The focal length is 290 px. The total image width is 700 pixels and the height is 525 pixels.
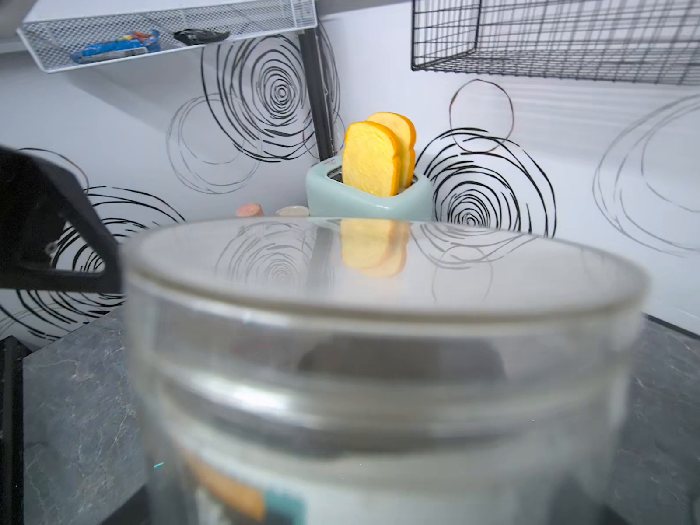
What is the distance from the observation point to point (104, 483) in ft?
1.124

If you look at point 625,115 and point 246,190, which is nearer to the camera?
point 625,115

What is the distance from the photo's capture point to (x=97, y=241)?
153mm

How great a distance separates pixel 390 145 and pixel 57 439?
566mm

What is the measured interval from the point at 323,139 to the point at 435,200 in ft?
1.151

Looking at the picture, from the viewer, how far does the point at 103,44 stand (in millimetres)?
422

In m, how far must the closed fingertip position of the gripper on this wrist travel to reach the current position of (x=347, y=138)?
0.430

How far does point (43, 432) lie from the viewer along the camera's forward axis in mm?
400

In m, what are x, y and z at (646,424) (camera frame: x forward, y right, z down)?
(0.316, 0.330, 0.167)

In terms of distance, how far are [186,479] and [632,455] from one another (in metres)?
0.428

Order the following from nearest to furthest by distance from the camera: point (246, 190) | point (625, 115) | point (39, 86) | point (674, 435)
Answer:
point (674, 435) → point (625, 115) → point (39, 86) → point (246, 190)

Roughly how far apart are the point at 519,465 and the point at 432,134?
59.9 centimetres

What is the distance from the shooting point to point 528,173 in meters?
0.492

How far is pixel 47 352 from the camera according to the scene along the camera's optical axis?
0.503 meters

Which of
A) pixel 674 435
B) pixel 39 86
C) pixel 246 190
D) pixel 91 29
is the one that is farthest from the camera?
pixel 246 190

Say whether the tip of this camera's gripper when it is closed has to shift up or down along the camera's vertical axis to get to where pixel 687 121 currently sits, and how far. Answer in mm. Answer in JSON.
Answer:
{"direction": "up", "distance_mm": 206}

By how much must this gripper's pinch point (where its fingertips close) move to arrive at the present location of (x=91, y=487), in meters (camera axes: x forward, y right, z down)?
(0.246, -0.296, 0.187)

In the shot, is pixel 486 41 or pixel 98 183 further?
pixel 98 183

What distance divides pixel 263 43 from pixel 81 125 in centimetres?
37.3

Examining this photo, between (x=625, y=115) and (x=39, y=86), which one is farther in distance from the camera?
(x=39, y=86)

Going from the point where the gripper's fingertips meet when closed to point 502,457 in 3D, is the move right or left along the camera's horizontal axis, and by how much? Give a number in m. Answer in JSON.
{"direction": "right", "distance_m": 0.034}

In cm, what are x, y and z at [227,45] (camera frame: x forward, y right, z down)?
(59.7, -24.6, -40.8)

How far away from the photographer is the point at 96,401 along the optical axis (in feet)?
1.392

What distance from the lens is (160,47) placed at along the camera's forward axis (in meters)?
0.465

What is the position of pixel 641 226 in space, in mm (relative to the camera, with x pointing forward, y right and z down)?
(407, 419, -48)

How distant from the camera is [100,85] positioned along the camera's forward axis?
498mm

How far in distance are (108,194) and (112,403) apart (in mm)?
352
